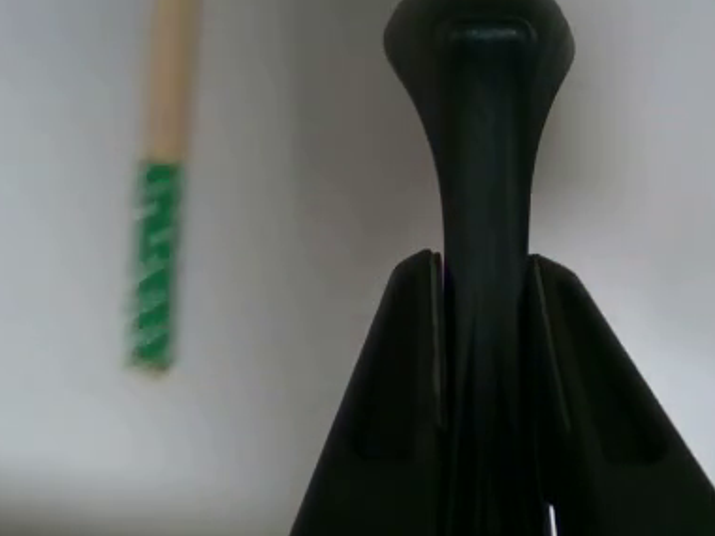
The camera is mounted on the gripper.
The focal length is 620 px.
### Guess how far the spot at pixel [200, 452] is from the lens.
Roughly 23.5 centimeters from the viewpoint.

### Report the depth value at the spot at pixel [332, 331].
22.4 centimeters.

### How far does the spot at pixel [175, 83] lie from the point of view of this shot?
Maybe 21.5 centimeters.

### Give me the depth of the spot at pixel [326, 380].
About 22.6 centimeters from the camera.

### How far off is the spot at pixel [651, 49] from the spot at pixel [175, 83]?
I get 16.2 centimeters.

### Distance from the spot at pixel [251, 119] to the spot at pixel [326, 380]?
approx 9.6 centimeters

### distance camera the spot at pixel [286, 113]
Around 21.7 centimeters.

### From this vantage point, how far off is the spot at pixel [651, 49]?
It's about 20.1 centimeters away.

